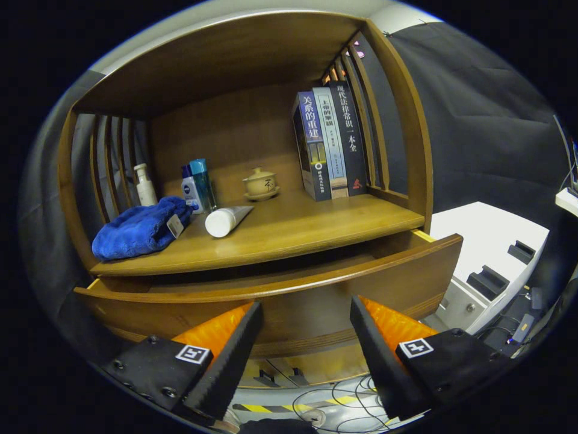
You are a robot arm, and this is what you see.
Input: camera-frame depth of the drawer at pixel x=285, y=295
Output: The drawer at pixel x=285, y=295 is at a depth of 13.0 centimeters.
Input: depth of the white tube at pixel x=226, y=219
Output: The white tube at pixel x=226, y=219 is at a depth of 25.9 centimeters.
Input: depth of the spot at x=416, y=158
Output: The spot at x=416, y=158 is at a depth of 19.3 centimeters.
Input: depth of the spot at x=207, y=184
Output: The spot at x=207, y=184 is at a depth of 44.2 centimeters.
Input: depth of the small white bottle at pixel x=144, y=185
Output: The small white bottle at pixel x=144, y=185 is at a depth of 40.9 centimeters.
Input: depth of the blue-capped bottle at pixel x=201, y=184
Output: The blue-capped bottle at pixel x=201, y=184 is at a depth of 43.7 centimeters.
